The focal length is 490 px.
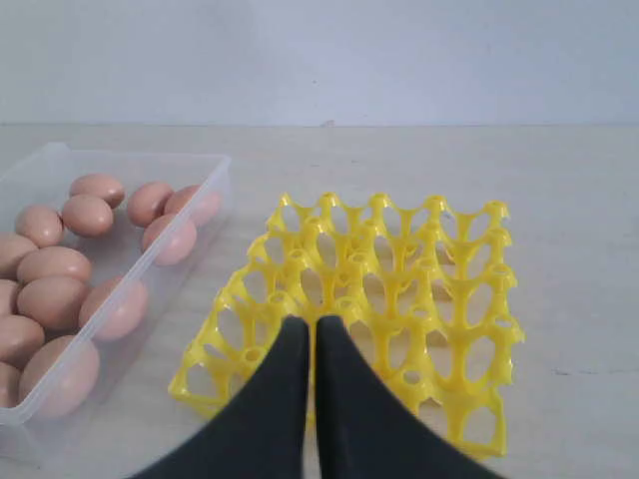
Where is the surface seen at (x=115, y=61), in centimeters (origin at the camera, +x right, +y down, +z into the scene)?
(-30.6, -23.8, 75.1)

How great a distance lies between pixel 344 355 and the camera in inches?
3.75

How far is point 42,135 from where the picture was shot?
820 millimetres

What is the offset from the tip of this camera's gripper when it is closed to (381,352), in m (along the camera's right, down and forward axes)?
(0.044, 0.058, 0.212)

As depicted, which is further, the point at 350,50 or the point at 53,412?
the point at 350,50

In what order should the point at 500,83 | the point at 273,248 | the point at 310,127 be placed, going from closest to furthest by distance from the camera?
the point at 273,248 → the point at 500,83 → the point at 310,127

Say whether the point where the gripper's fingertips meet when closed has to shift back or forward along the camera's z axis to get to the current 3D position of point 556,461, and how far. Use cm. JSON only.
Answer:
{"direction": "forward", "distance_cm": 15.4}

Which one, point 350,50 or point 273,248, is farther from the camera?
point 350,50

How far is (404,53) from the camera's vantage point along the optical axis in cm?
61.9

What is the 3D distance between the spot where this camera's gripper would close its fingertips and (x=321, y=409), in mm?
20

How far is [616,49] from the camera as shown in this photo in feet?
1.806

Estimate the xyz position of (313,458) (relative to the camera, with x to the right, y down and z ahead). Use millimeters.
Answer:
(-3, 142, 294)

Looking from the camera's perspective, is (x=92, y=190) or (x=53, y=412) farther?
(x=92, y=190)

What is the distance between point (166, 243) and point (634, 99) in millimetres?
544

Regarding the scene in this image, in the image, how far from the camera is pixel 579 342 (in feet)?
1.105

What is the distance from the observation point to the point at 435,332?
35.8 cm

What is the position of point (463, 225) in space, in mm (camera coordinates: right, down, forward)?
(126, 5, 428)

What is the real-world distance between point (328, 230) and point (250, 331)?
0.113 metres

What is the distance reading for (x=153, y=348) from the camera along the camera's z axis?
38.3 centimetres

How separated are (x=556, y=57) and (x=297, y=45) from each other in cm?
31.6

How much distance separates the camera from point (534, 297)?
1.237ft

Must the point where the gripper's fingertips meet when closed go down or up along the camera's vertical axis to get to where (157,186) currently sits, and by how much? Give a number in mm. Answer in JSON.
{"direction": "up", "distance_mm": 66}

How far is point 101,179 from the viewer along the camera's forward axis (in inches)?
21.19

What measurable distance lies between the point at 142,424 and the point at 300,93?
0.490 m

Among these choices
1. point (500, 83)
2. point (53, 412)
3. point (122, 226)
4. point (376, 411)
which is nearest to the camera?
point (376, 411)

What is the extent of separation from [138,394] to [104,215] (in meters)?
0.219

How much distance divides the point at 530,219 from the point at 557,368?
0.176 meters
